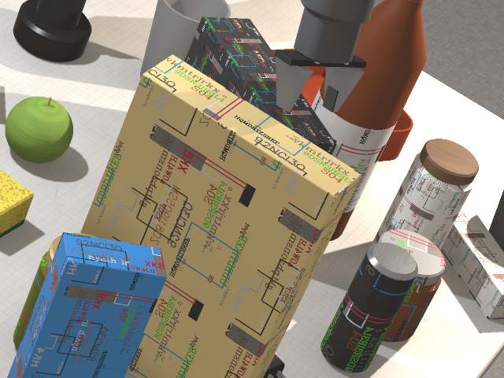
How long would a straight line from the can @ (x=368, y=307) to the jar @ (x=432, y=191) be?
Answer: 0.20 m
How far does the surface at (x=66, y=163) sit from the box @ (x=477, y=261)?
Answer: 0.45 m
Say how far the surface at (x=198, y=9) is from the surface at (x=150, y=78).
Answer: 0.55 m
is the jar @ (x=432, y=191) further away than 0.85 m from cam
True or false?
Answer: True
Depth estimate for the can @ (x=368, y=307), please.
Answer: 1.92 m
